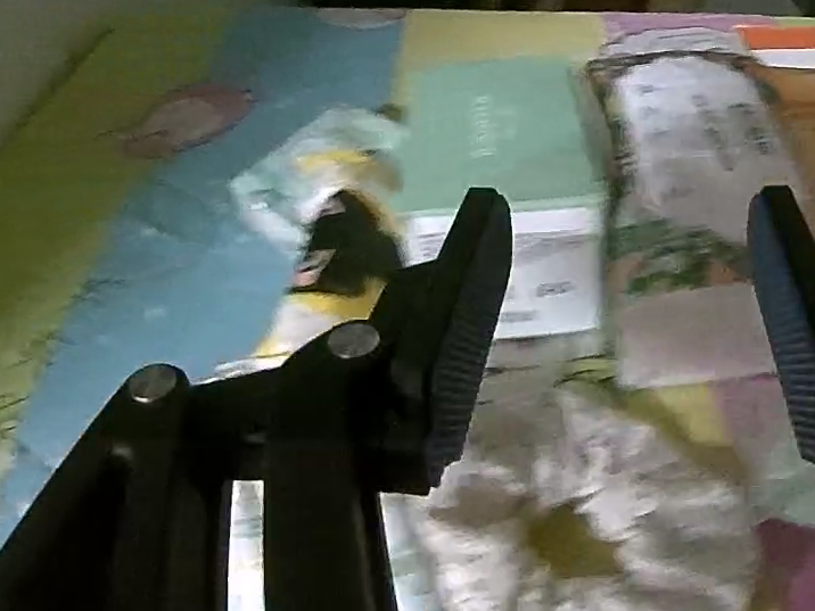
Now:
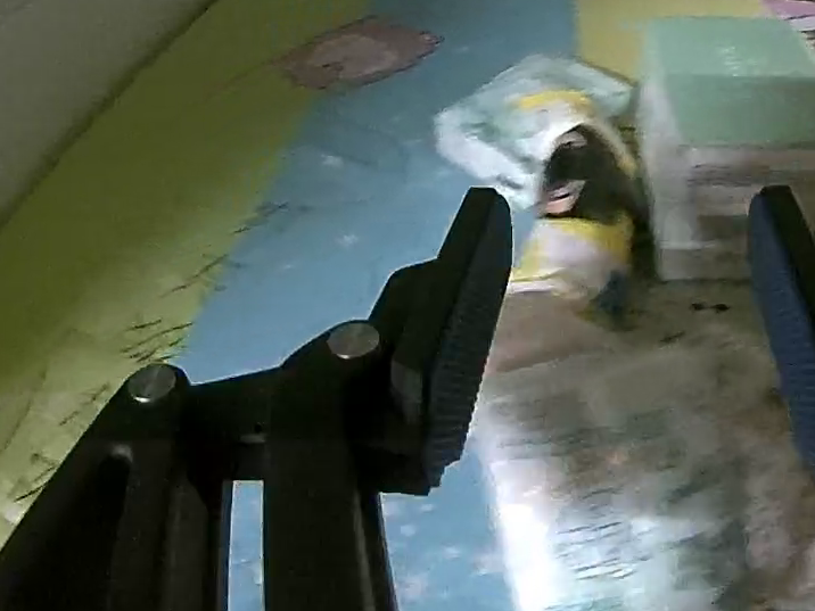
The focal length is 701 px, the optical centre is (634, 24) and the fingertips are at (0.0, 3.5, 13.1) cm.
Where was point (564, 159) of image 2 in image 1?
[323, 227]
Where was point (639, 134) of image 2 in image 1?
[403, 194]
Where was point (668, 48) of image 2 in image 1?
[426, 102]
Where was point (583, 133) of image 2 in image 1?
[344, 198]
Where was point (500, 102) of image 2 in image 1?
[287, 166]
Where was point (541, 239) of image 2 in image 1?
[283, 314]
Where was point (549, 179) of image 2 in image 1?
[309, 248]
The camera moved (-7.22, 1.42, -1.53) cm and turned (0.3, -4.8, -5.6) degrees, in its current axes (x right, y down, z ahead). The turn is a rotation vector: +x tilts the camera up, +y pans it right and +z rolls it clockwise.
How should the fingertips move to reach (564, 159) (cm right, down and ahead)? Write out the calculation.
In image 1: (323, 227)
Lens distortion: too large to triangulate
Depth by eye ≈ 24.3 cm
Right of the camera = (x - centre x) × depth / focal length = (564 - 634) × 24.3 / 701 = -2.4 cm
Down from the camera = (y - centre y) × depth / focal length = (159 - 24) × 24.3 / 701 = 4.7 cm
Offset = (right, down, depth) - fingertips = (-2.4, 4.7, 24.3) - (0.0, 3.5, 13.1) = (-2.4, 1.2, 11.2) cm
Between the fingers? no
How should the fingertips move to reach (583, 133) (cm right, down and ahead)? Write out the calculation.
In image 1: (344, 198)
Lens distortion: too large to triangulate
Depth by eye ≈ 25.6 cm
Right of the camera = (x - centre x) × depth / focal length = (583 - 634) × 25.6 / 701 = -1.9 cm
Down from the camera = (y - centre y) × depth / focal length = (133 - 24) × 25.6 / 701 = 4.0 cm
Offset = (right, down, depth) - fingertips = (-1.9, 4.0, 25.6) - (0.0, 3.5, 13.1) = (-1.9, 0.5, 12.5) cm
Between the fingers? no
